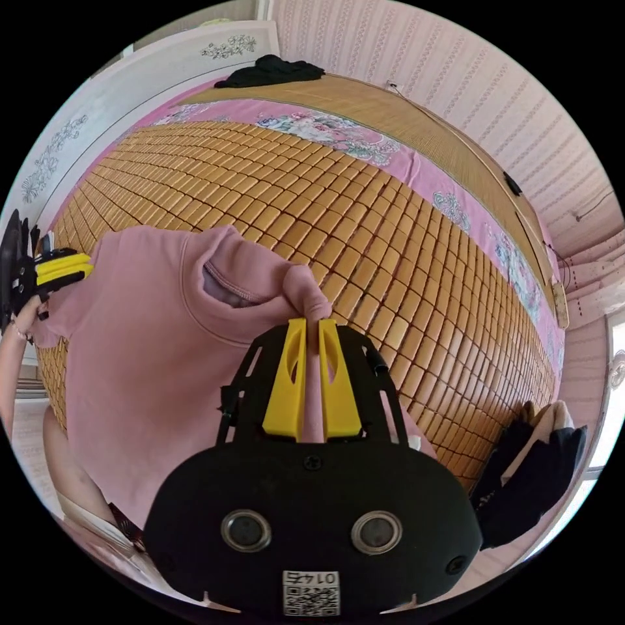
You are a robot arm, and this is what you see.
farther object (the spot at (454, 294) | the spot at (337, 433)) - the spot at (454, 294)
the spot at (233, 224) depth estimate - 0.210 m
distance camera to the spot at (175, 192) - 0.209 m
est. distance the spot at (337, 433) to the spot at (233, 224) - 0.252 m
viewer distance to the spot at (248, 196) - 0.221 m
